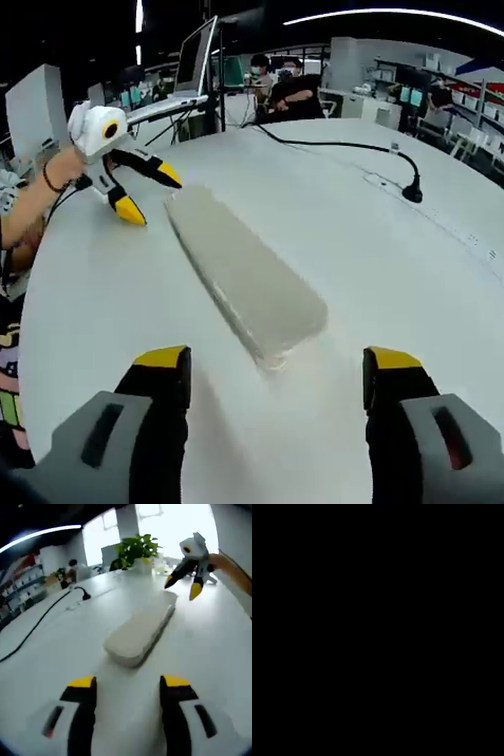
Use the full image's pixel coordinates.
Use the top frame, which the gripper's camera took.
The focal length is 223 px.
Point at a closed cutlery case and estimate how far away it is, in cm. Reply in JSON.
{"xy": [244, 275], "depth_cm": 19.5}
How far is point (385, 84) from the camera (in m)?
3.293
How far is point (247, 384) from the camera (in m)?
0.129
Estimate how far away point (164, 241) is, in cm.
23.2
